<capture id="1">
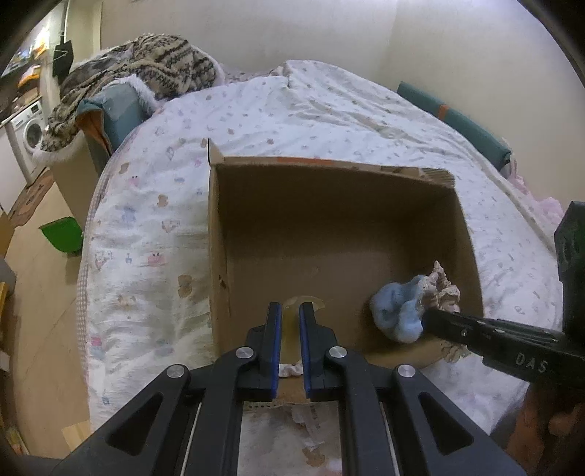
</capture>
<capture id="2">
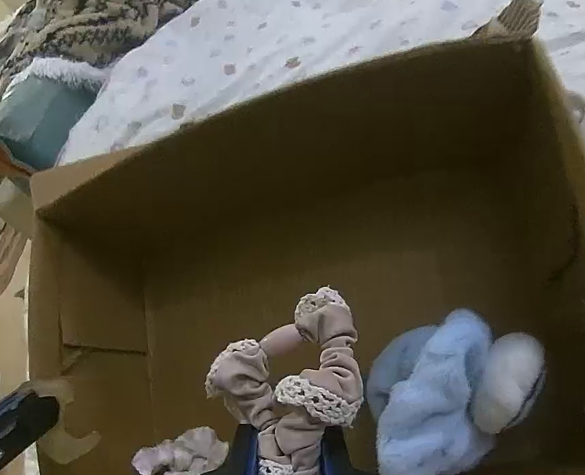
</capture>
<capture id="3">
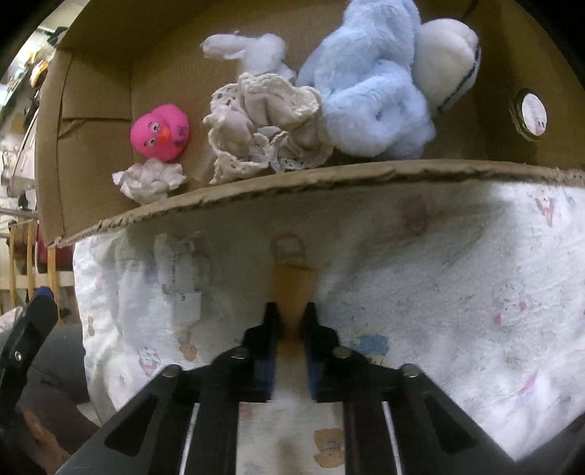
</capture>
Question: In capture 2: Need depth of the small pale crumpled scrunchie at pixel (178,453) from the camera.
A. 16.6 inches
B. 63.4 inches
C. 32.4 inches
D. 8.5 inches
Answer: D.

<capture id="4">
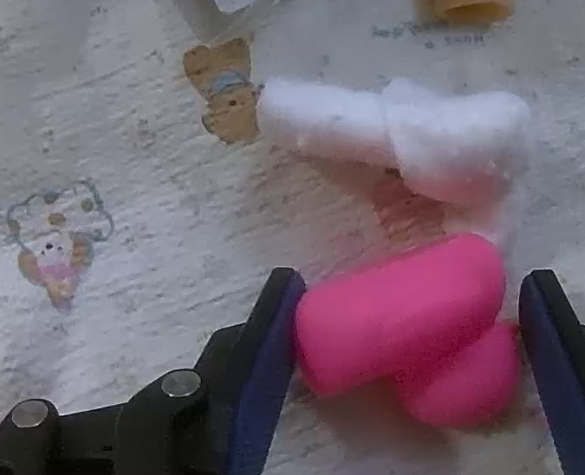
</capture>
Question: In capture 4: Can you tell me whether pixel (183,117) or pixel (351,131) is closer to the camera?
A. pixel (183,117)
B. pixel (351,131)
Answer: B.

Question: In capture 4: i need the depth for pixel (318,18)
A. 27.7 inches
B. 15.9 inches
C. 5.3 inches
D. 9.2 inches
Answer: C.

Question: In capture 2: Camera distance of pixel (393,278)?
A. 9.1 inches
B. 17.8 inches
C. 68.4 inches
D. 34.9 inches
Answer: A.

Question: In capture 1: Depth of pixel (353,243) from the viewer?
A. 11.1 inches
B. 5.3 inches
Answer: A.

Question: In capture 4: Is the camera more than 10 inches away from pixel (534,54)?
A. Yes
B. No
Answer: B.

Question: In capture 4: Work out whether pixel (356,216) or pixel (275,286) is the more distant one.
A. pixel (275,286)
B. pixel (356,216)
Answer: B.

